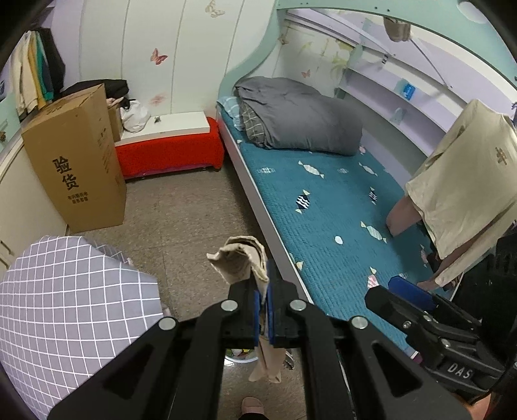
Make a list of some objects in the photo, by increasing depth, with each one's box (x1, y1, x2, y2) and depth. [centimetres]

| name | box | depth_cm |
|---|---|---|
| blue box | [402, 83, 416, 101] | 93.5 |
| cardboard box | [108, 104, 124, 142] | 93.8 |
| white plastic bag | [120, 100, 151, 132] | 103.1 |
| gray pillow | [236, 76, 362, 156] | 104.8 |
| gray checkered cloth | [239, 100, 271, 148] | 105.5 |
| red cloth | [115, 117, 225, 179] | 122.0 |
| plaid pillow | [217, 96, 245, 131] | 130.9 |

